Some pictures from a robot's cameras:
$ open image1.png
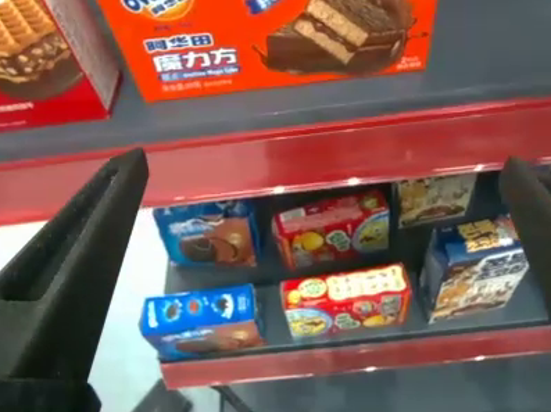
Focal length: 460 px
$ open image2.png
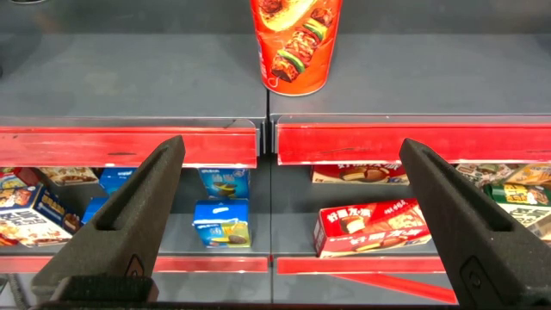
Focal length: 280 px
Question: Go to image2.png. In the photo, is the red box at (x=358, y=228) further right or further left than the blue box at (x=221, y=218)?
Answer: right

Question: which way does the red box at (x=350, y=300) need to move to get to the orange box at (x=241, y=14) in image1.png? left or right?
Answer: left

